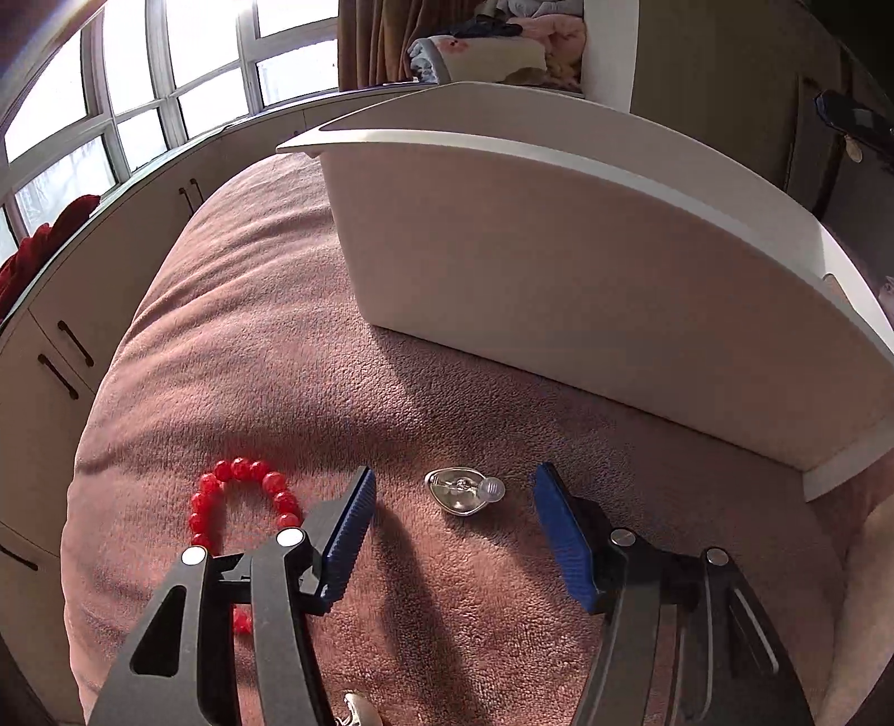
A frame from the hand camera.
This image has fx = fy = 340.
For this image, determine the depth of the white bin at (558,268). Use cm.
9.9 cm
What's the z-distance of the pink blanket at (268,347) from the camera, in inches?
6.3 in
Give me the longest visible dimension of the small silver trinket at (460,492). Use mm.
28 mm
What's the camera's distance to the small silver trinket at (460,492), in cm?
12.4 cm
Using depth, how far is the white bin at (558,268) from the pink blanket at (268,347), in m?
0.142 m
